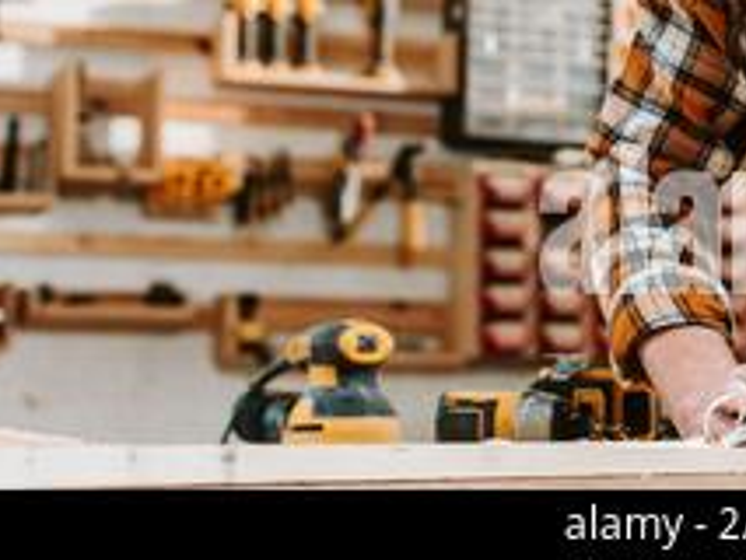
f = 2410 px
length of the shelf at 330,82: 1.3 feet
lens-to-shelf at 330,82 distance: 12.9 feet
